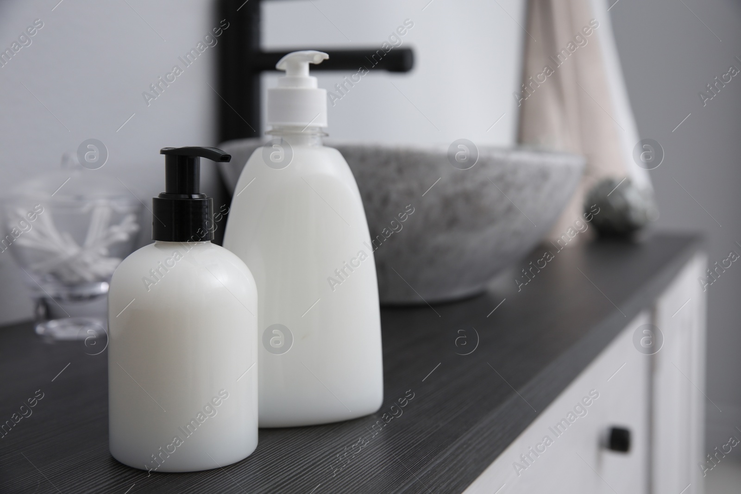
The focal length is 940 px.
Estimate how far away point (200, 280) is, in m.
0.49
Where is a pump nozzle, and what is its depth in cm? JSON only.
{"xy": [185, 196], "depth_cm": 50.4}
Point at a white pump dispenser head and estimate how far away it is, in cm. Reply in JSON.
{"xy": [298, 92], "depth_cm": 54.1}
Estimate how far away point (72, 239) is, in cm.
76.4
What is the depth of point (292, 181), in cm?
54.7
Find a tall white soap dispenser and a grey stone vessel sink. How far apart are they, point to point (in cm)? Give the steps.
Tall white soap dispenser: at (307, 264), depth ≈ 55.1 cm
Grey stone vessel sink: at (447, 213), depth ≈ 88.9 cm
Offset across the image ≈ 11.8 cm
Depth offset = 88.9 − 55.1 = 33.8 cm
Distance = √(offset across the image² + depth offset²) = √(11.8² + 33.8²) = 35.8 cm
